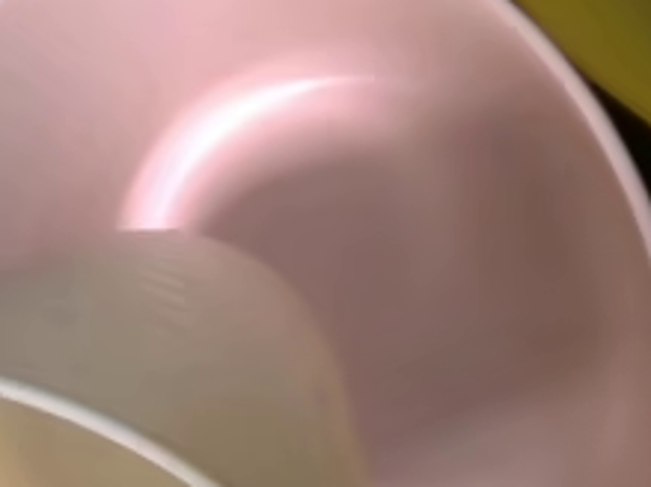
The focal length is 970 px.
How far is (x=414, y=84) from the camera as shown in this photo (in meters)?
0.14

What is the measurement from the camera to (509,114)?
139mm

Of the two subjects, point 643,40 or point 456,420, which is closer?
point 643,40

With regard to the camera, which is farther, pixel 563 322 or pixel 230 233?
pixel 230 233

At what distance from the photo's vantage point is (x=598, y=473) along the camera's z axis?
13.6cm

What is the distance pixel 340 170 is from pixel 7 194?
5.2 centimetres

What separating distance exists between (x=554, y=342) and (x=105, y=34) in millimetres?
80

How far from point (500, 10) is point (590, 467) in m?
0.07

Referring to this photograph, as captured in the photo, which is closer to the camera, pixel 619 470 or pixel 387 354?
pixel 619 470

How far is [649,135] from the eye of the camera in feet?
0.46

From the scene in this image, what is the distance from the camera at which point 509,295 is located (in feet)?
0.49

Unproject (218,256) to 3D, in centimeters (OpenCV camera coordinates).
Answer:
(-1.6, 0.2, 15.0)

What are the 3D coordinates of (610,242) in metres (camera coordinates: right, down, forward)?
(0.041, 0.000, 0.136)

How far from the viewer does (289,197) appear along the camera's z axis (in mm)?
162

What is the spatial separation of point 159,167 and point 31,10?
38 millimetres

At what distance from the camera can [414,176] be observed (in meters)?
0.15

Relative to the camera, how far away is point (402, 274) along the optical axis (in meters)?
0.16

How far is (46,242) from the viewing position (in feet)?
0.52

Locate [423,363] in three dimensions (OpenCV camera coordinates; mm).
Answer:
(16, 19, 155)

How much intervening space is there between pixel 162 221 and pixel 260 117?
27 mm

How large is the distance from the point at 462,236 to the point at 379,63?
0.03 m
